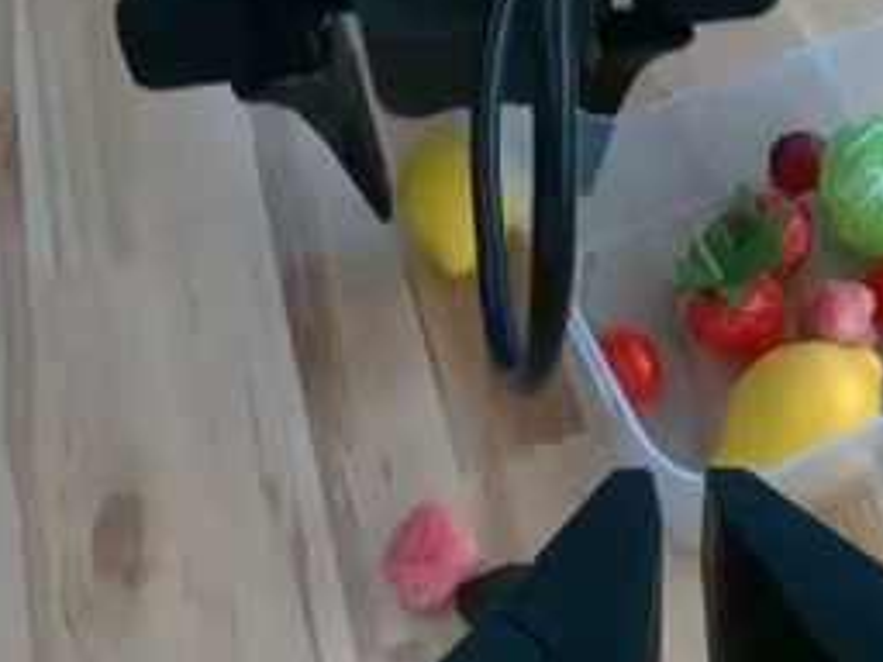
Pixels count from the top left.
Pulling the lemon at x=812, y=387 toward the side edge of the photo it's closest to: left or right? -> right
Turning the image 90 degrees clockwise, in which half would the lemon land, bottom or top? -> bottom
